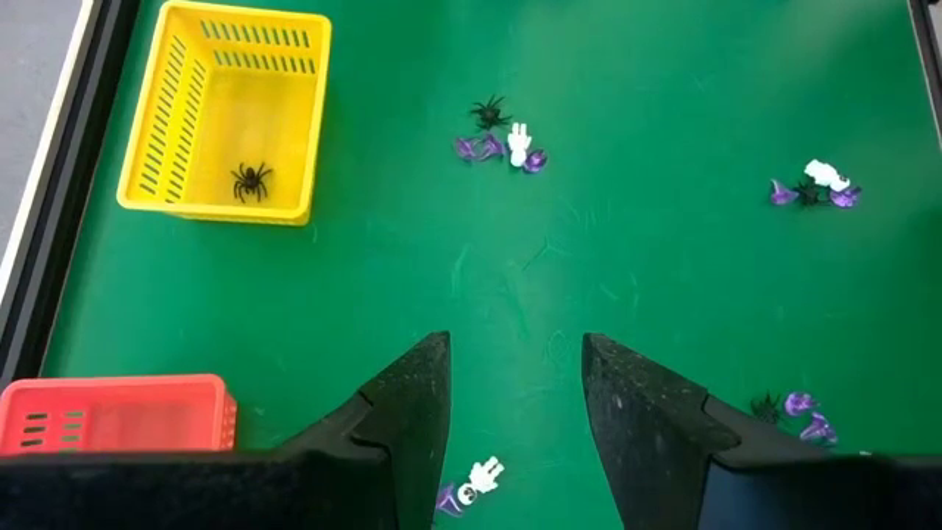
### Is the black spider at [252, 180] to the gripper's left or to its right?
Left, no doubt.

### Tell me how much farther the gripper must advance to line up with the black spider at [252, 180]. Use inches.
The black spider at [252, 180] is 10.1 inches ahead.

